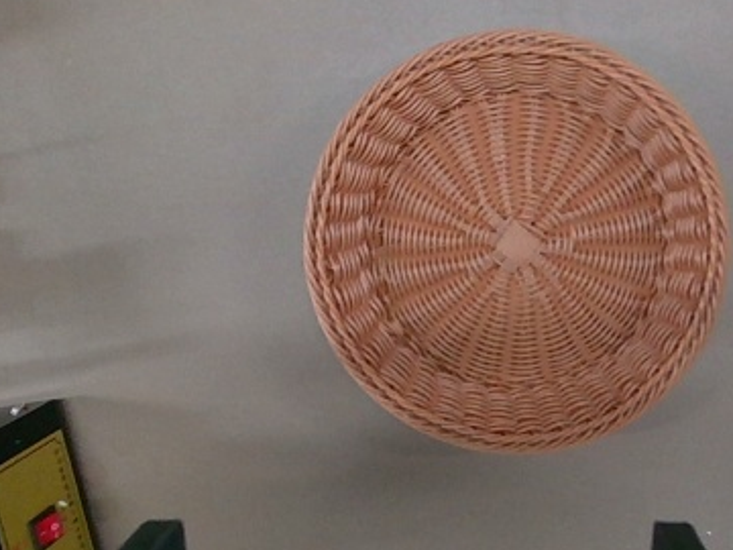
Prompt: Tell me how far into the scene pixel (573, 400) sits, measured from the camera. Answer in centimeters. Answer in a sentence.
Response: The estimated depth of pixel (573, 400) from the camera is 56.6 centimetres.

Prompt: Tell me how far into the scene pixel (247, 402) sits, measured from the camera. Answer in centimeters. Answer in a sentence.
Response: The estimated depth of pixel (247, 402) from the camera is 64.7 centimetres.

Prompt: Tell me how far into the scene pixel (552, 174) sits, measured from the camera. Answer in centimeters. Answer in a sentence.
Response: The estimated depth of pixel (552, 174) from the camera is 56.3 centimetres.

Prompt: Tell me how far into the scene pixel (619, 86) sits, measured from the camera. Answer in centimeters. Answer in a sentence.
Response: The estimated depth of pixel (619, 86) from the camera is 51.4 centimetres.

